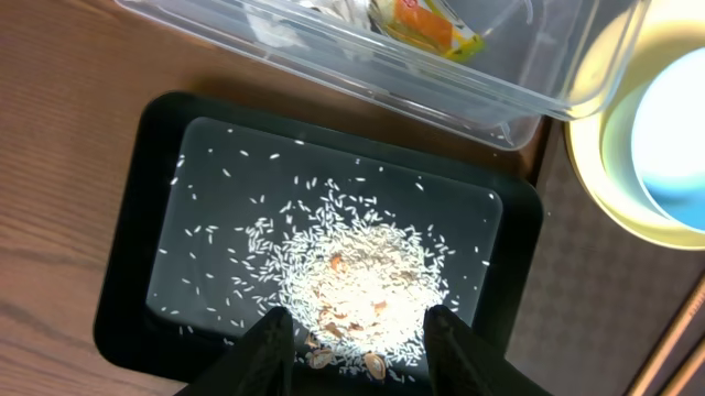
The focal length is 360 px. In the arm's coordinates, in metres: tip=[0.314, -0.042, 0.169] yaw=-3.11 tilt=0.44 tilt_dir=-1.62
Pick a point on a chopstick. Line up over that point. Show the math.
Chopstick: pixel (664, 342)
Going straight down, the gripper lands at: (344, 238)
Gap right in the picture: about 0.250 m
Gap up in the picture: about -0.079 m
Picture right, in the arm's axes = (cos(yaw), sin(yaw)) = (cos(-3.11), sin(-3.11)) = (-1.000, -0.032)
Picture up, in the arm's axes = (-sin(yaw), cos(yaw)) = (0.032, -1.000)
Move = gap right * picture right + gap up * picture up = 0.250 * (-1.000, -0.032) + (-0.079) * (0.032, -1.000) = (-0.253, 0.071) m
New position = tip + move = (0.314, -0.042) + (-0.253, 0.071) = (0.061, 0.029) m
Distance to move = sqrt((-0.253)^2 + 0.071^2) = 0.263 m
Lined up to begin with (within 0.02 m)? 0.263 >= 0.02, so no
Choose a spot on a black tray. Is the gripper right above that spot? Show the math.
Black tray: pixel (140, 341)
Going straight down, the gripper lands at: (344, 238)
Gap right in the picture: about -0.148 m
Gap up in the picture: about -0.076 m
Picture right, in the arm's axes = (cos(yaw), sin(yaw)) = (cos(-3.11), sin(-3.11)) = (-1.000, -0.032)
Picture up, in the arm's axes = (-sin(yaw), cos(yaw)) = (0.032, -1.000)
Move = gap right * picture right + gap up * picture up = -0.148 * (-1.000, -0.032) + (-0.076) * (0.032, -1.000) = (0.146, 0.081) m
New position = tip + move = (0.314, -0.042) + (0.146, 0.081) = (0.460, 0.039) m
Distance to move = sqrt(0.146^2 + 0.081^2) = 0.167 m
Lined up (within 0.02 m)? 0.167 >= 0.02, so no
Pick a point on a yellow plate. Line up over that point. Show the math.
Yellow plate: pixel (672, 36)
Going straight down, the gripper lands at: (344, 238)
Gap right in the picture: about 0.241 m
Gap up in the picture: about 0.152 m
Picture right, in the arm's axes = (cos(yaw), sin(yaw)) = (cos(-3.11), sin(-3.11)) = (-1.000, -0.032)
Picture up, in the arm's axes = (-sin(yaw), cos(yaw)) = (0.032, -1.000)
Move = gap right * picture right + gap up * picture up = 0.241 * (-1.000, -0.032) + 0.152 * (0.032, -1.000) = (-0.236, -0.160) m
New position = tip + move = (0.314, -0.042) + (-0.236, -0.160) = (0.078, -0.202) m
Distance to move = sqrt((-0.236)^2 + (-0.160)^2) = 0.285 m
Lined up to begin with (within 0.02 m)? 0.285 >= 0.02, so no
